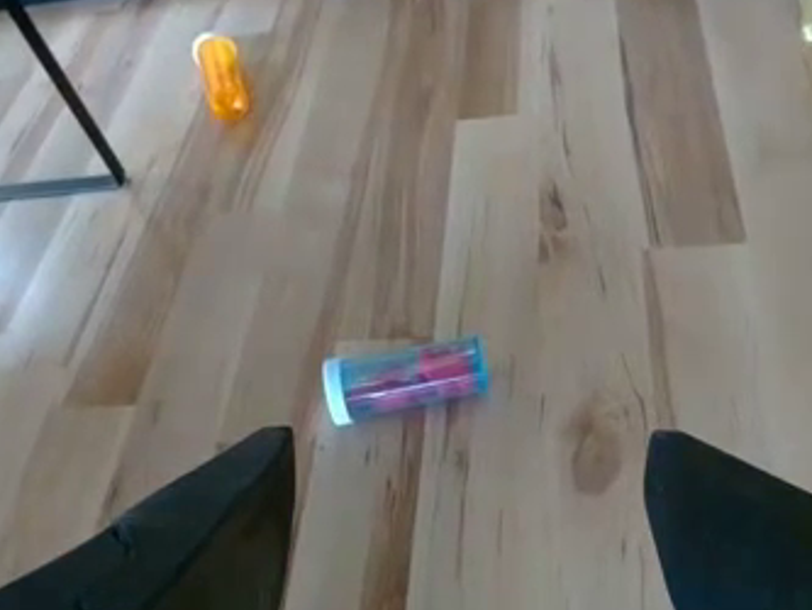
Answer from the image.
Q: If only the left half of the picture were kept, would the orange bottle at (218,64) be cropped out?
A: no
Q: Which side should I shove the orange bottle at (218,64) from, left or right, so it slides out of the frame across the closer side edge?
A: right
